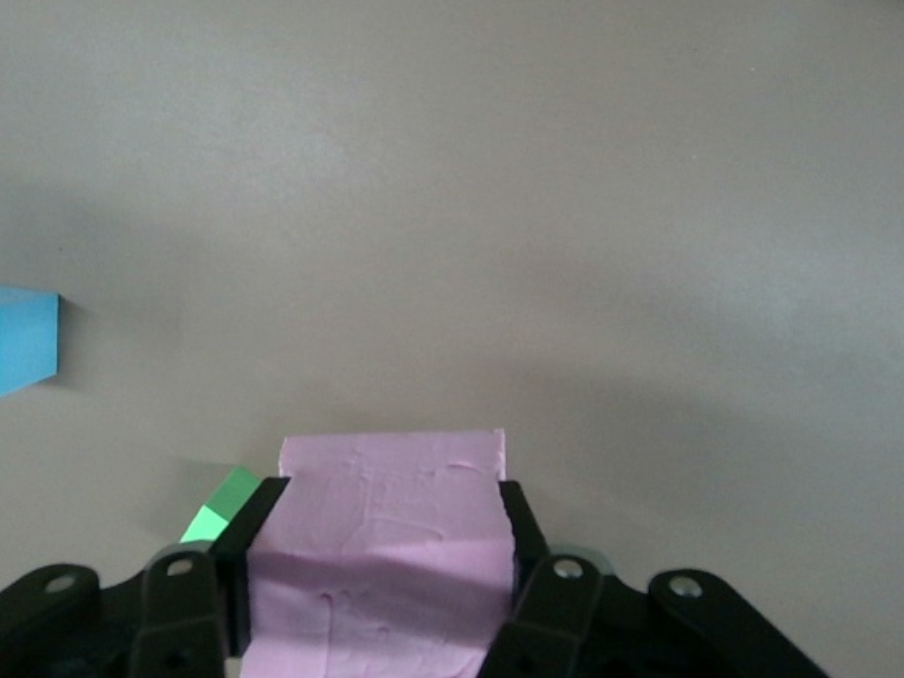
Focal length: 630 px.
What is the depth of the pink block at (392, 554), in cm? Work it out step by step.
Physical span: about 5.4 cm
Endpoints: (249, 554), (512, 554)
Span in pixels = 512 - 249 = 263 px
Depth = focal length * physical span / span in pixels = 630 * 5.4 / 263 = 12.9 cm
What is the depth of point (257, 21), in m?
0.41
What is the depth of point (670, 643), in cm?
10.1
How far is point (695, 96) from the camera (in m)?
0.40
